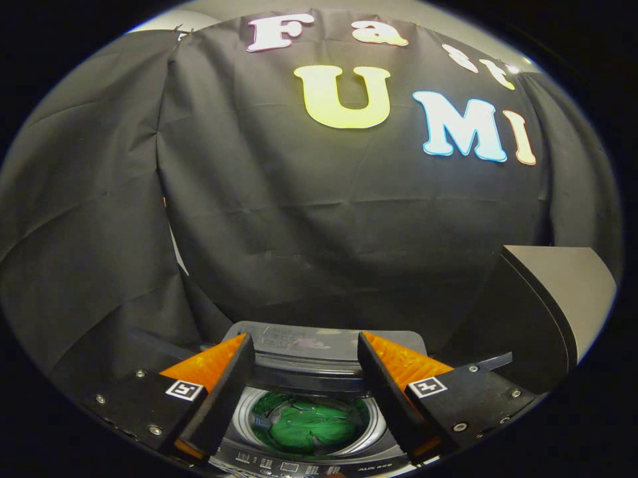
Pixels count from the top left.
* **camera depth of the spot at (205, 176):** 578 mm
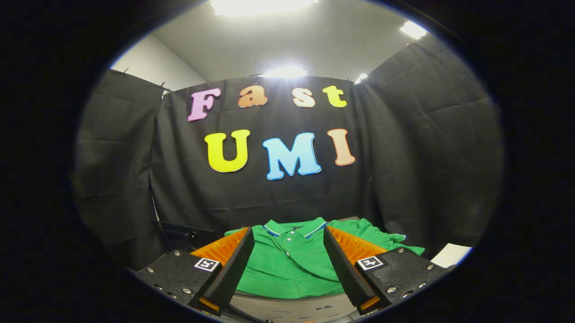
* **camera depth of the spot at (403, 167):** 690 mm
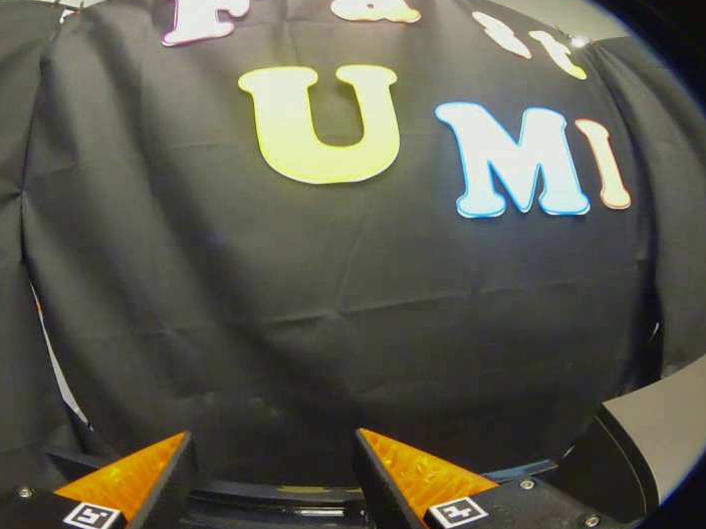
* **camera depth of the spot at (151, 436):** 509 mm
